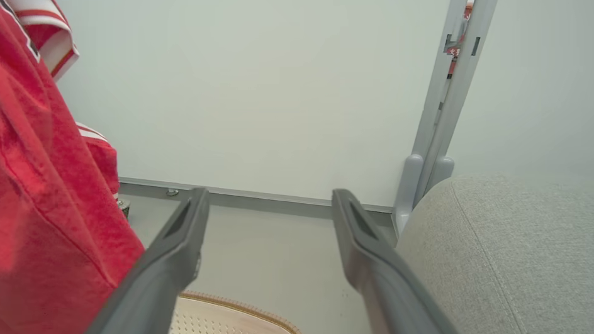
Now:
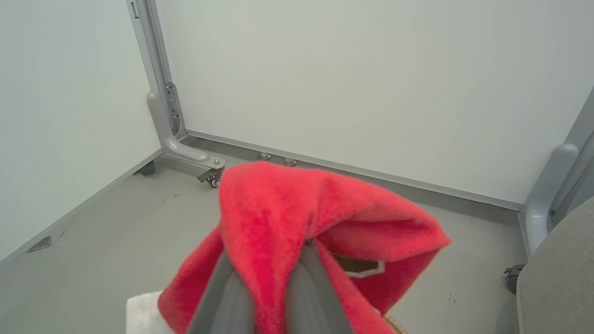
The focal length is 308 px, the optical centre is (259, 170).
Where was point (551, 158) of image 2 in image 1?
[405, 166]
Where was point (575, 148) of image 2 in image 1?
[420, 157]
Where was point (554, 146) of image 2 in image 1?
[405, 157]
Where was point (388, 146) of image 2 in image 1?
[281, 170]
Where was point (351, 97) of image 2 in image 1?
[243, 130]
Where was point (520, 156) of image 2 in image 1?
[382, 168]
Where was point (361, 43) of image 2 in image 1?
[244, 83]
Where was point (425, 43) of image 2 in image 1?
[295, 81]
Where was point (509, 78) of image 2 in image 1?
[362, 106]
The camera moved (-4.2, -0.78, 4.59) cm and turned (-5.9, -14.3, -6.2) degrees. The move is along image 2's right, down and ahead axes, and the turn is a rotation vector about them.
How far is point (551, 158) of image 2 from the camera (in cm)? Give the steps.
Match in image 1: (405, 166)
Lens distortion: too large to triangulate
Estimated depth ≈ 55.7 cm
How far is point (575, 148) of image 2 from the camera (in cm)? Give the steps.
Match in image 1: (420, 157)
Lens distortion: too large to triangulate
Estimated depth ≈ 52.6 cm
